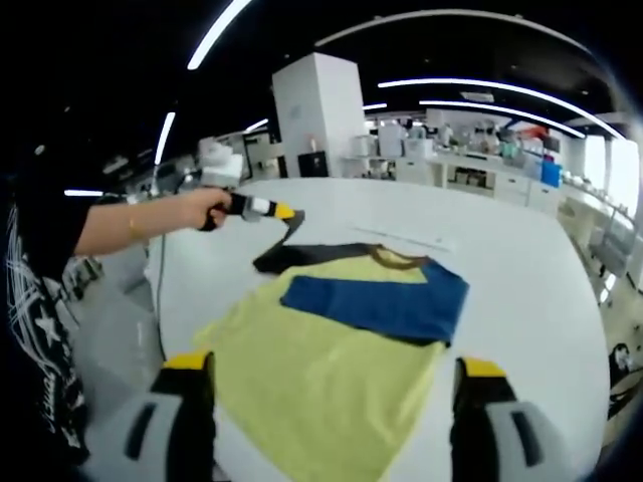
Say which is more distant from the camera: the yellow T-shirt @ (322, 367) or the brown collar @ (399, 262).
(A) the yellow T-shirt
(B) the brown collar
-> (B)
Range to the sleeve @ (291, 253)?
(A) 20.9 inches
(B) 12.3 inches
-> (A)
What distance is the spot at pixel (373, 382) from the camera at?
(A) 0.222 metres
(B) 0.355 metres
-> (A)
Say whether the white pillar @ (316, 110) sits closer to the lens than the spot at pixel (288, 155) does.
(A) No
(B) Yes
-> (B)
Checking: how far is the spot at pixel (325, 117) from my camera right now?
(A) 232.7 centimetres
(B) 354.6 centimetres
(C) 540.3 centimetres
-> (A)
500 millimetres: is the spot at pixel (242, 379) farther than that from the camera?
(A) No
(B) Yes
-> (A)
